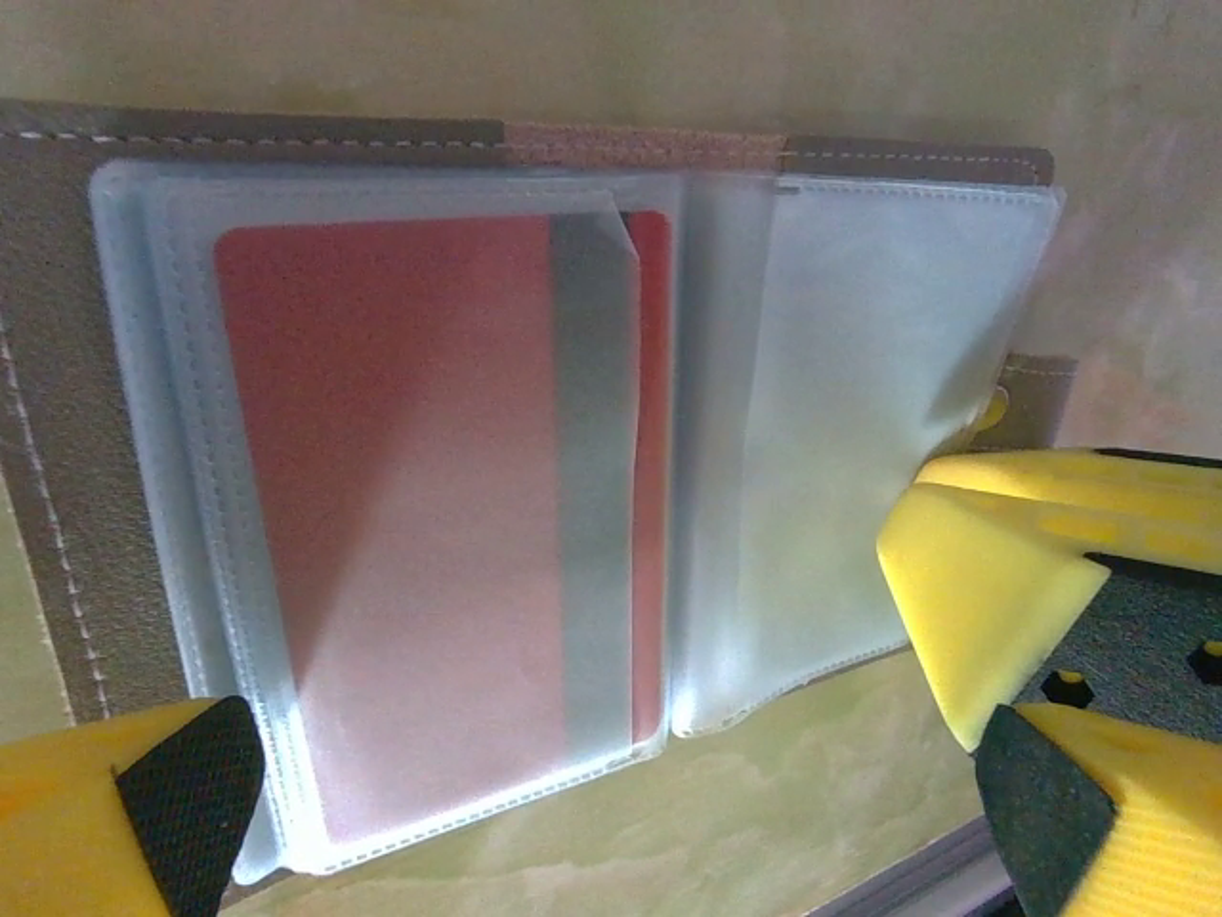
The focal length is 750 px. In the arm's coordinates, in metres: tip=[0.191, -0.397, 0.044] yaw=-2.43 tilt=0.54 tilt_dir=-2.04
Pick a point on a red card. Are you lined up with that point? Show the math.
Red card: at (411, 516)
Where the gripper would land: (554, 619)
Offset right in the image ≈ -0.020 m
Offset up in the image ≈ 0.021 m
Image right, in the arm's axes = (cos(yaw), sin(yaw)) = (cos(-2.43), sin(-2.43)) = (-0.757, -0.653)
Image up, in the arm's axes = (-sin(yaw), cos(yaw)) = (0.653, -0.757)
Move = offset right × image right + offset up × image up = -0.020 × (-0.757, -0.653) + 0.021 × (0.653, -0.757) = (0.029, -0.003) m
Target = tip + move = (0.191, -0.397) + (0.029, -0.003) = (0.220, -0.400) m
Distance to move = √(0.029² + (-0.003)²) = 0.029 m
Lined up (within 0.02 m)? 0.029 ≥ 0.02, so no
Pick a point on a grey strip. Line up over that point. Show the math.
Grey strip: at (592, 478)
Where the gripper would land: (554, 619)
Offset right in the image ≈ 0.005 m
Offset up in the image ≈ 0.022 m
Image right, in the arm's axes = (cos(yaw), sin(yaw)) = (cos(-2.43), sin(-2.43)) = (-0.757, -0.653)
Image up, in the arm's axes = (-sin(yaw), cos(yaw)) = (0.653, -0.757)
Move = offset right × image right + offset up × image up = 0.005 × (-0.757, -0.653) + 0.022 × (0.653, -0.757) = (0.011, -0.020) m
Target = tip + move = (0.191, -0.397) + (0.011, -0.020) = (0.202, -0.417) m
Distance to move = √(0.011² + (-0.020)²) = 0.023 m
Lined up to begin with (within 0.02 m)? 0.023 ≥ 0.02, so no
